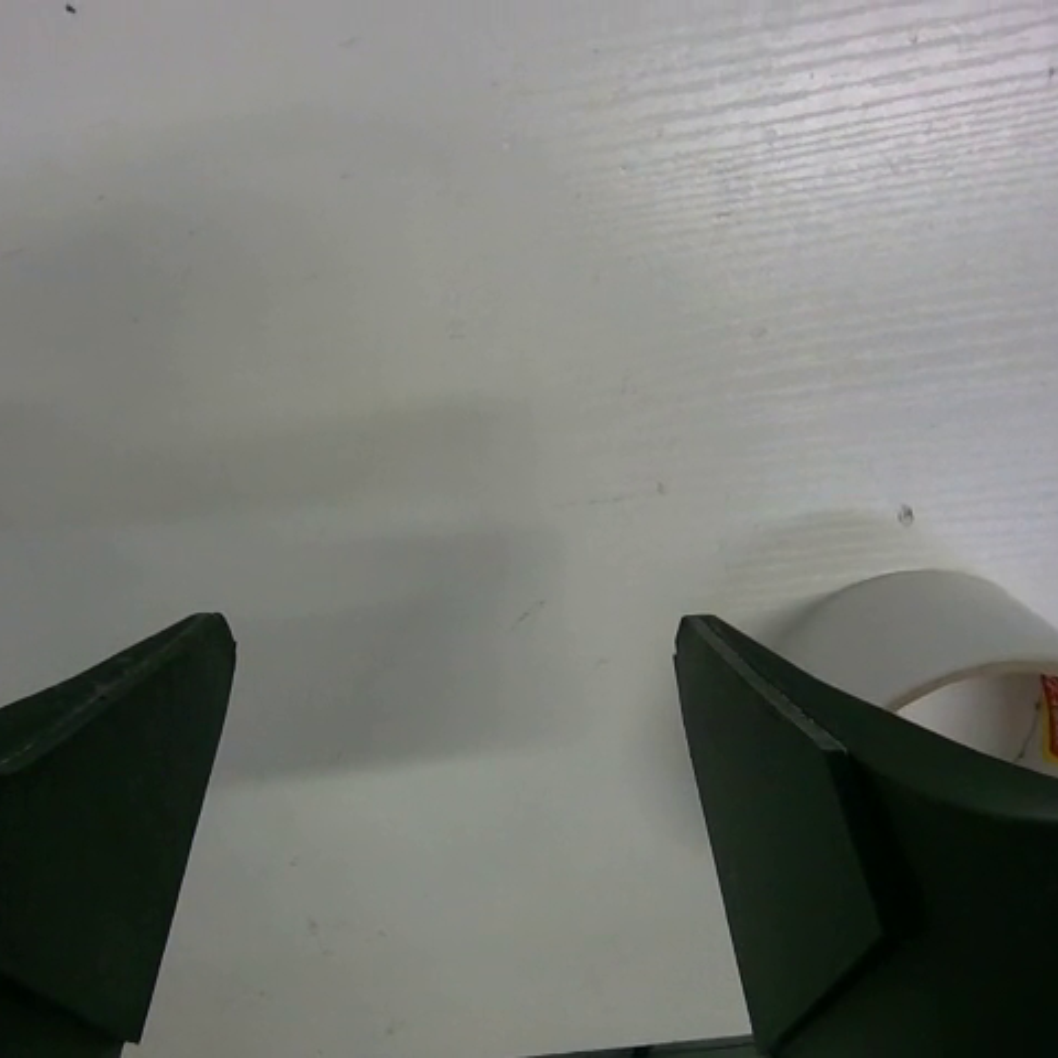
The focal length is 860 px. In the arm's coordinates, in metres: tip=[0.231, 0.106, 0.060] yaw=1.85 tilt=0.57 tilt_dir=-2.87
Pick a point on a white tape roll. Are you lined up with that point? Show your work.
White tape roll: pixel (942, 649)
Spot straight below the gripper: (460, 526)
Offset right in the picture ≈ 0.102 m
Offset up in the picture ≈ -0.017 m
Picture right, in the arm's axes = (cos(yaw), sin(yaw)) = (cos(1.85), sin(1.85)) = (-0.276, 0.961)
Picture up, in the arm's axes = (-sin(yaw), cos(yaw)) = (-0.961, -0.276)
Move = offset right × picture right + offset up × picture up = 0.102 × (-0.276, 0.961) + (-0.017) × (-0.961, -0.276) = (-0.012, 0.103) m
New position = tip + move = (0.231, 0.106) + (-0.012, 0.103) = (0.219, 0.209) m
Distance to move = √((-0.012)² + 0.103²) = 0.104 m
Lined up (within 0.02 m)? 0.104 ≥ 0.02, so no
